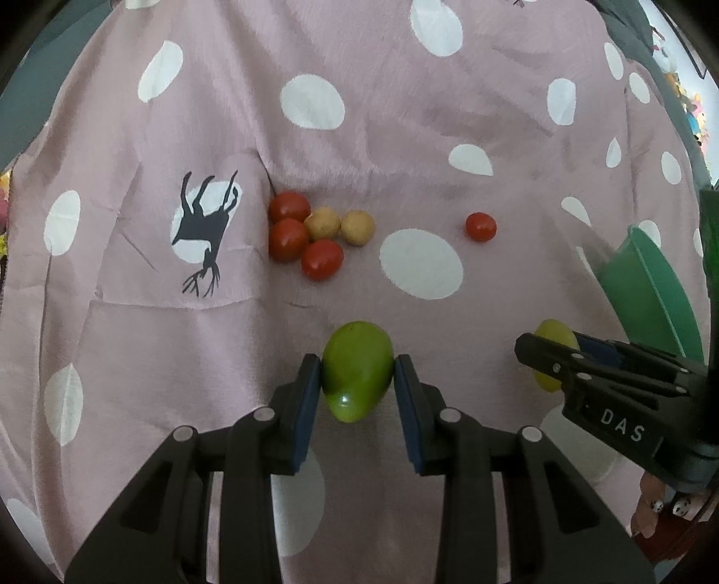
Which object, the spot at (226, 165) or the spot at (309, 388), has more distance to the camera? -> The spot at (226, 165).
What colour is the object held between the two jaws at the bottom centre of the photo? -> Green
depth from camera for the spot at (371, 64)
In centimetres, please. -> 20.9 centimetres.
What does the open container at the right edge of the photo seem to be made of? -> It seems to be made of plastic.
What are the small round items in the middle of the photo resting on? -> A pinkish cloth with white spots
